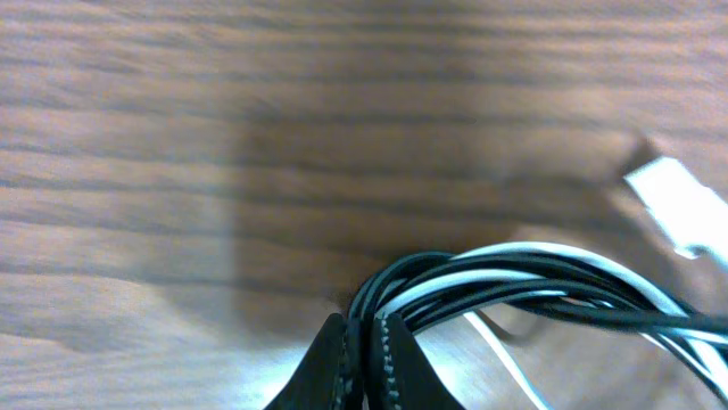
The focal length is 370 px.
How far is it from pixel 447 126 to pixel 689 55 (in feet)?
0.252

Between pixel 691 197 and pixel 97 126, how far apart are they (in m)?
0.177

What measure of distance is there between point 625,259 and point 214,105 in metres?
0.131

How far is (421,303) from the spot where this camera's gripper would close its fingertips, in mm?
18

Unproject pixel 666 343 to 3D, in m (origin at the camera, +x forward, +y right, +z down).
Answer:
(0.111, 0.091, 0.042)

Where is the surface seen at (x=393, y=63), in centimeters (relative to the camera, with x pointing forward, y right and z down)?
(10.6, 0.7, -4.1)

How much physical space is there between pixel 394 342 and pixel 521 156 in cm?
6.7

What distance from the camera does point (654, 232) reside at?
114mm

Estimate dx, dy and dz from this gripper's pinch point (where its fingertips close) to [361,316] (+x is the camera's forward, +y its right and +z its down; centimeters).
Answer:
(0.4, -0.1, -0.4)

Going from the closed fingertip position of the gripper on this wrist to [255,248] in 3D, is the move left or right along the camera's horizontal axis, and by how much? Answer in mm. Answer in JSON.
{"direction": "left", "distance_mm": 31}

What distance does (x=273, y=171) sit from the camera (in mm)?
106

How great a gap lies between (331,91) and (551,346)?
0.332 ft

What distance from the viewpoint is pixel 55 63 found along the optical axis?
0.101 metres

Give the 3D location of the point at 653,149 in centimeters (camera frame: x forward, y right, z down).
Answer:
(11.2, 8.7, -1.7)

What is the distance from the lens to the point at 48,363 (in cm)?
10.7

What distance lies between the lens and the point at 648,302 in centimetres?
10.6

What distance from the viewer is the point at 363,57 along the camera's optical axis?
10.5cm

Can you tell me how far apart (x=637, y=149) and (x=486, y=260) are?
6.0cm

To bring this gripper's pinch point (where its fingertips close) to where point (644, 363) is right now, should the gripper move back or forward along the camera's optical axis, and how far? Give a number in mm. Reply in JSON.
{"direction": "forward", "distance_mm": 19}

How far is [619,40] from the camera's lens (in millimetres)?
109

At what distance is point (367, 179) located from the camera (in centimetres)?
10.8

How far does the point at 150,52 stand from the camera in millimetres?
102
